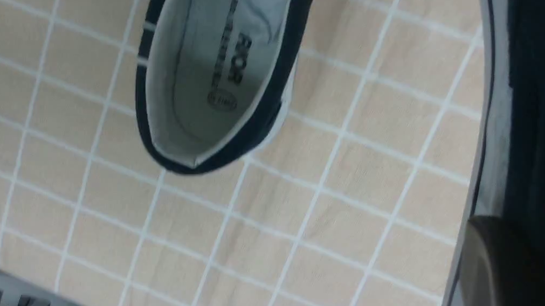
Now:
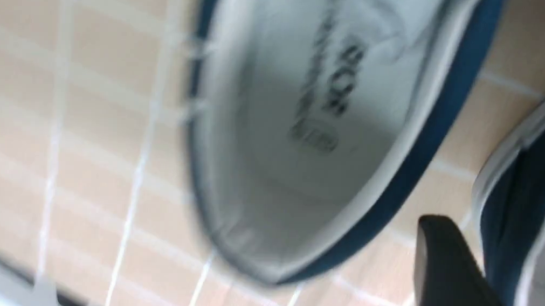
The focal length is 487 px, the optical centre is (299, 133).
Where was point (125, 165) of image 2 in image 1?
[83, 150]
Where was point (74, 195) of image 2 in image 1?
[37, 181]
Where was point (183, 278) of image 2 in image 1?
[124, 245]
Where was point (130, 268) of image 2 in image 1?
[80, 243]
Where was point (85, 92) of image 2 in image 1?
[57, 93]
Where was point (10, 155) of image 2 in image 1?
out of view
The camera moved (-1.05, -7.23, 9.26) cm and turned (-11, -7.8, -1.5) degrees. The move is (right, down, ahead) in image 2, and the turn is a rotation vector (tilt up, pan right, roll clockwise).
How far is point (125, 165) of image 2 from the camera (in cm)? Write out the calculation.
Same point in image 1: (83, 150)
Lens distortion: small
With the camera's turn undone = (83, 150) rotated by (11, 7.8, 1.5) degrees = (157, 53)
Disparity in y = 53 - 165 = -112 px
Pixels from centre = 53 - 133 = -80 px
Depth = (focal length · move down - pixels from centre · move ahead) / disparity = (487 · (-7.23) - (-80) · 9.26) / (-112) = (-3521.01 - (-740.8)) / (-112) = -2780.21 / (-112) = 24.8 cm
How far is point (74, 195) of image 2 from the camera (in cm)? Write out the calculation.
Same point in image 1: (37, 181)
Lens distortion: small
With the camera's turn undone = (37, 181) rotated by (11, 7.8, 1.5) degrees = (117, 81)
Disparity in y = 81 - 195 = -114 px
Pixels from centre = 81 - 133 = -52 px
Depth = (focal length · move down - pixels from centre · move ahead) / disparity = (487 · (-7.23) - (-52) · 9.26) / (-114) = (-3521.01 - (-481.52)) / (-114) = -3039.49 / (-114) = 26.7 cm
